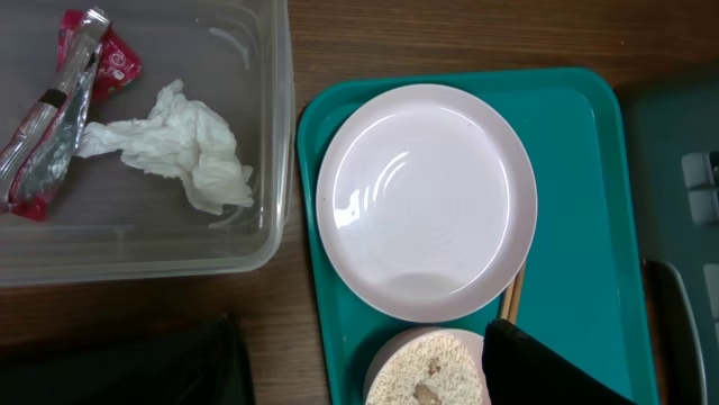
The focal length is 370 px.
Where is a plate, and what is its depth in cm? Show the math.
Position in the image: (425, 197)
Edges: (426, 84), (426, 322)
Span in pixels = 322 − 84 = 238 px
Actual span ≈ 18.6 cm
Depth = focal length × actual span / span in pixels = 370 × 18.6 / 238 = 28.9 cm
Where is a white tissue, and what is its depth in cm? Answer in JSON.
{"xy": [184, 152], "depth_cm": 22.8}
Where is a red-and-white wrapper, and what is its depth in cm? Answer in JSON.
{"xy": [67, 101], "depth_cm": 21.2}
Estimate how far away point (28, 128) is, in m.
0.203
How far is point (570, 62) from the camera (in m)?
0.350
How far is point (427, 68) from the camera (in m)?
0.314
